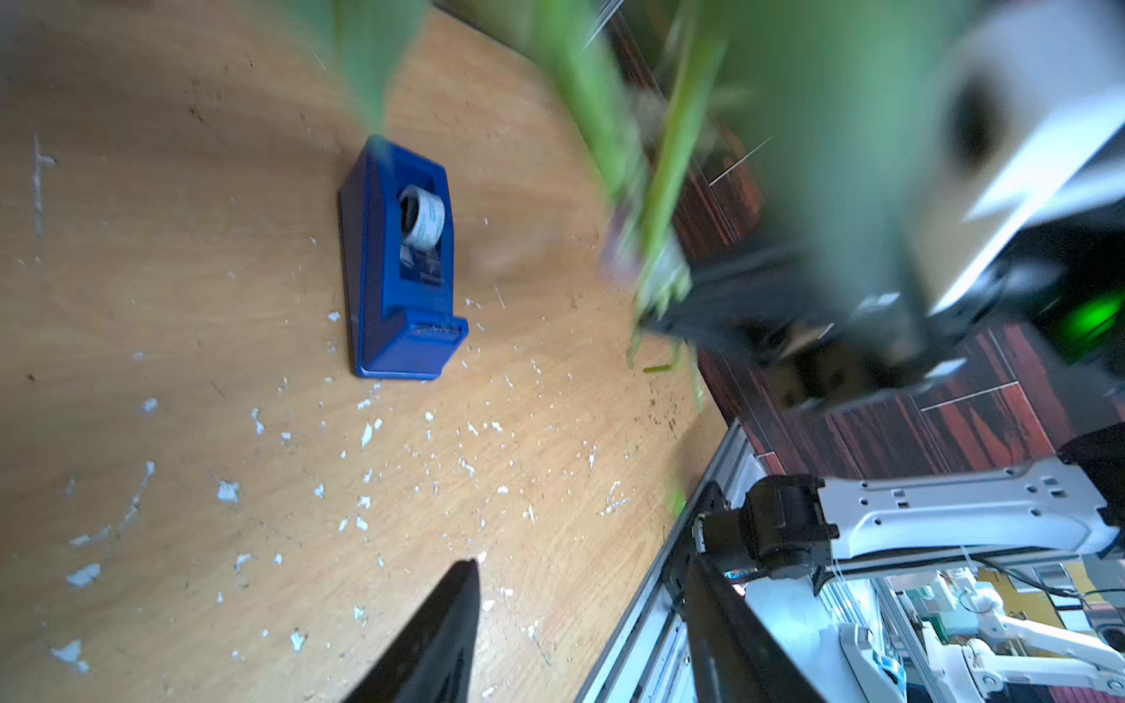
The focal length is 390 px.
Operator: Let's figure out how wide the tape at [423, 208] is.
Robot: Around 0.029 m
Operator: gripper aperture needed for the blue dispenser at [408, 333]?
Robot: Around 0.078 m
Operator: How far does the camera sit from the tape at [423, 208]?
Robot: Around 0.264 m
